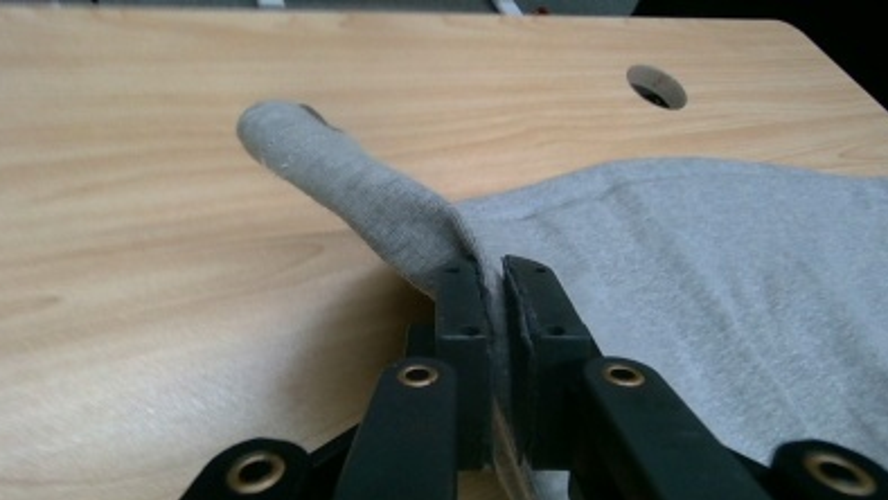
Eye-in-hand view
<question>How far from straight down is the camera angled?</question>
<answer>Roughly 37°.</answer>
